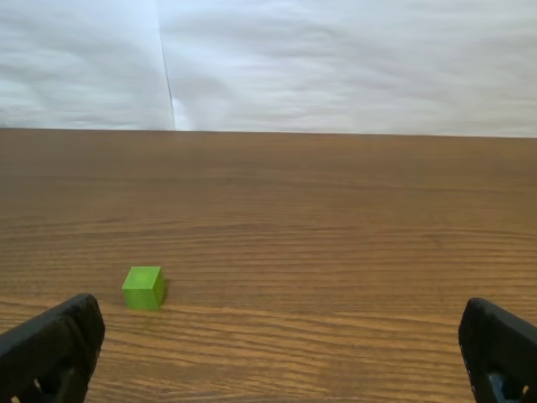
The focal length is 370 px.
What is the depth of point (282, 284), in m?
0.341
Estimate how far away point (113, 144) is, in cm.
60.5
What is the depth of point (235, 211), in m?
0.442
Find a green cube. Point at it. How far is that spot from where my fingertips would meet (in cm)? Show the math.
Where the fingertips would meet: pixel (280, 318), depth ≈ 9.9 cm
Green cube: pixel (144, 287), depth ≈ 30.7 cm
Forward = object depth − fingertip depth = 30.7 − 9.9 = 20.8 cm
Right of the fingertips ≈ -11.3 cm
Down from the fingertips ≈ 3.8 cm
Straight-line distance = √(forward² + right² + down²) = √(20.8² + (-11.3)² + 3.8²) = 24.0 cm
